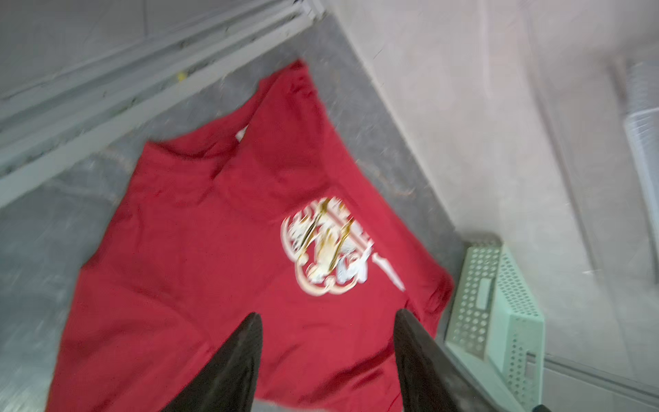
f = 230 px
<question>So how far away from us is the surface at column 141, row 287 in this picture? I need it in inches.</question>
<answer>I'd estimate 8.4 inches.</answer>
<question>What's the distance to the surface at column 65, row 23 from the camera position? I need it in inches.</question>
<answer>Close to 7.7 inches.</answer>
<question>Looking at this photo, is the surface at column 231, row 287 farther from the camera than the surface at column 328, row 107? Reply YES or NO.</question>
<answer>NO.</answer>
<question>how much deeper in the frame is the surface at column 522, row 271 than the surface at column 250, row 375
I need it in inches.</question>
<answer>That's about 19.6 inches.</answer>
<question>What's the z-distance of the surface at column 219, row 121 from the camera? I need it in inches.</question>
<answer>Somewhere near 10.7 inches.</answer>
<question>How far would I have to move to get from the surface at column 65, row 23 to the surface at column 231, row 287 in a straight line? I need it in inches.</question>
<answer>Estimated: 10.5 inches.</answer>
